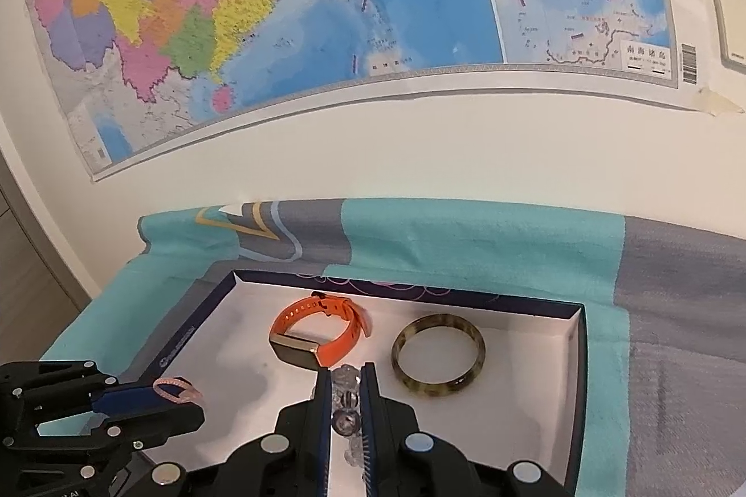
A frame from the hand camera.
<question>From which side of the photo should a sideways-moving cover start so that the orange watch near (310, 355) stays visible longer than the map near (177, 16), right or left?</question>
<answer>left</answer>
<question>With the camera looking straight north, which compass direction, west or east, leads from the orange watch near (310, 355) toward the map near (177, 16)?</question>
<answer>west</answer>
